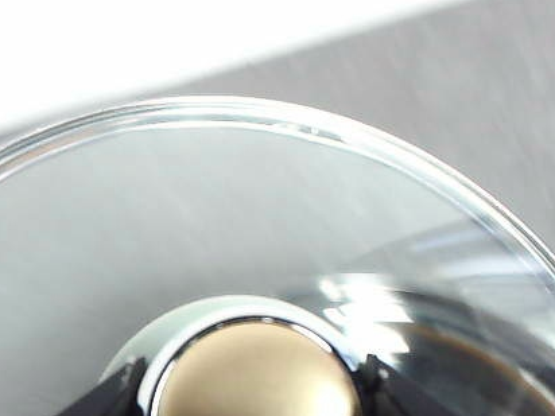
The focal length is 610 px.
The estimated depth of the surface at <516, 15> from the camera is 80.2 cm.
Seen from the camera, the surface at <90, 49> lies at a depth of 65.3 cm.
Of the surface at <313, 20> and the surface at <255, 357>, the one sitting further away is the surface at <313, 20>.
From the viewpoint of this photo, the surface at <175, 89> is 71.0 cm away.
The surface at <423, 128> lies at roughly 65.6 cm from the camera.
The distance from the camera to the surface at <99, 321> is 48.7 cm.
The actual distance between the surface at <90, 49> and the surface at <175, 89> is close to 10.3 cm.
